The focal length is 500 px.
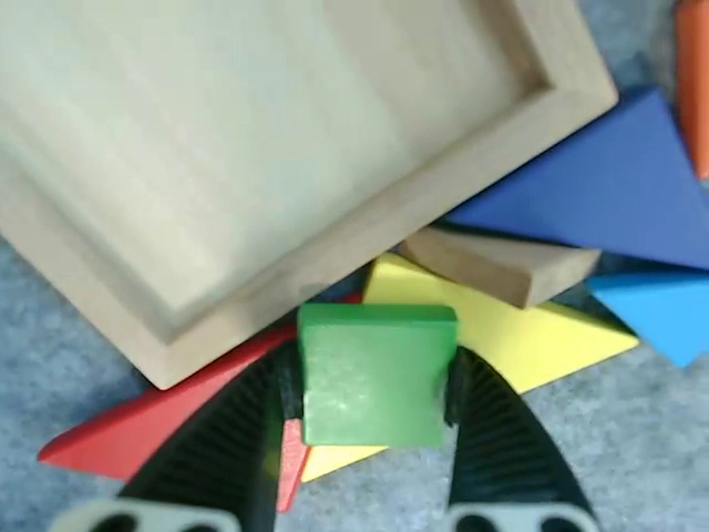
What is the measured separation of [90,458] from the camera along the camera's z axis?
0.430ft

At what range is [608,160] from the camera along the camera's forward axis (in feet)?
0.322

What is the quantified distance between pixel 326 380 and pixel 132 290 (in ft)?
0.162

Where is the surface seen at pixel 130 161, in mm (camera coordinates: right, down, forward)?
(-50, -22, 106)

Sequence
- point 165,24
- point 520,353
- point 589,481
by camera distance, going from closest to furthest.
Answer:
1. point 165,24
2. point 520,353
3. point 589,481

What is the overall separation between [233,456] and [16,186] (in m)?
0.073

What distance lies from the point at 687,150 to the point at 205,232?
4.13 inches

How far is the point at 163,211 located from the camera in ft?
0.362

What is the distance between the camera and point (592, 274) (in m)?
0.119

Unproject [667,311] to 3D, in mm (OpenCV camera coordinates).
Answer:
(68, 10, 114)

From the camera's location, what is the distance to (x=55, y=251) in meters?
0.109

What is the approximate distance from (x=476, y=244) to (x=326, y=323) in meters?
0.036

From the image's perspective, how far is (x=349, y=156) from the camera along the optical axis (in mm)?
107

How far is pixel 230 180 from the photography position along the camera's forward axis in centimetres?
10.8

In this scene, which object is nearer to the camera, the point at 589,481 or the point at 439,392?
the point at 439,392

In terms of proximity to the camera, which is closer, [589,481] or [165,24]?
[165,24]

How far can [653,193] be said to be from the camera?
10.0 cm
